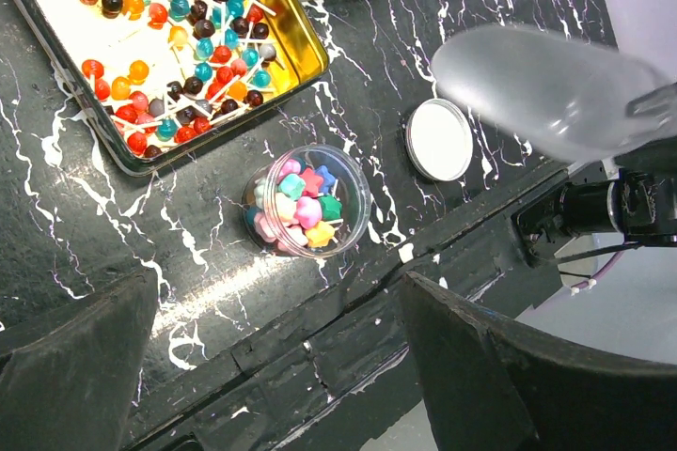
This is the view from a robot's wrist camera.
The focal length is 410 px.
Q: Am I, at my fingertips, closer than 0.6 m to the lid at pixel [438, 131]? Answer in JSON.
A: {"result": true}
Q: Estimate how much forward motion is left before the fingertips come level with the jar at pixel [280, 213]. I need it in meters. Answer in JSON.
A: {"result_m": 0.117}
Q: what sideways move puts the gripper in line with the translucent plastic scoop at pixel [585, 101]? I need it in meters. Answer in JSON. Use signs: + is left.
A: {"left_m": -0.158}
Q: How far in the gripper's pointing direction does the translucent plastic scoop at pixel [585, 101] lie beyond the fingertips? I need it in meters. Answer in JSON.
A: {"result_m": 0.101}
